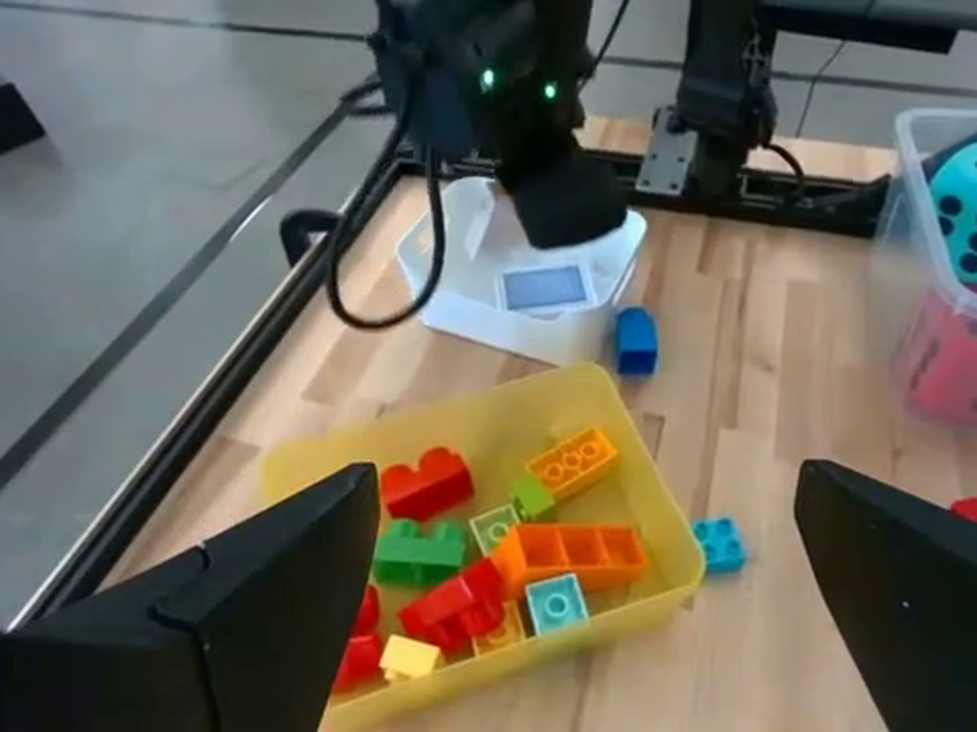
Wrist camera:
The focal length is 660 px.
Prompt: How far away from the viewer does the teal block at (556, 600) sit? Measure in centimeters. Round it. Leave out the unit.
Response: 40

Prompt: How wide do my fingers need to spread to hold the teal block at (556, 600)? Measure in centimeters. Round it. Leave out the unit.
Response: 3

